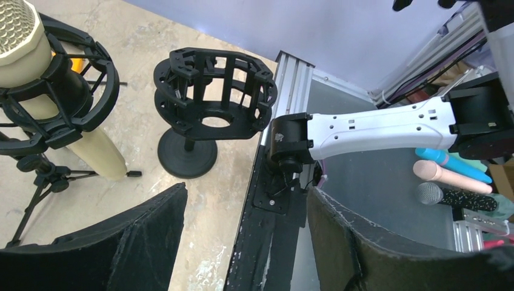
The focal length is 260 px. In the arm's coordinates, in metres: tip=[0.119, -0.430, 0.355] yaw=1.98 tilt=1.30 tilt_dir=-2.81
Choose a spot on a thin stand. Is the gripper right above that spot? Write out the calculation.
Thin stand: pixel (52, 174)
Going straight down, the gripper lands at: (201, 246)
Offset right in the picture ≈ -0.218 m
Offset up in the picture ≈ 0.080 m
Picture right, in the arm's axes = (cos(yaw), sin(yaw)) = (cos(1.98), sin(1.98)) = (-0.398, 0.917)
Picture up, in the arm's axes = (-sin(yaw), cos(yaw)) = (-0.917, -0.398)
Move = offset right × picture right + offset up × picture up = -0.218 × (-0.398, 0.917) + 0.080 × (-0.917, -0.398) = (0.013, -0.232) m
Target = tip + move = (0.119, -0.430) + (0.013, -0.232) = (0.132, -0.662) m
Distance to move = √(0.013² + (-0.232)²) = 0.232 m
Lined up (within 0.02 m)? 0.232 ≥ 0.02, so no
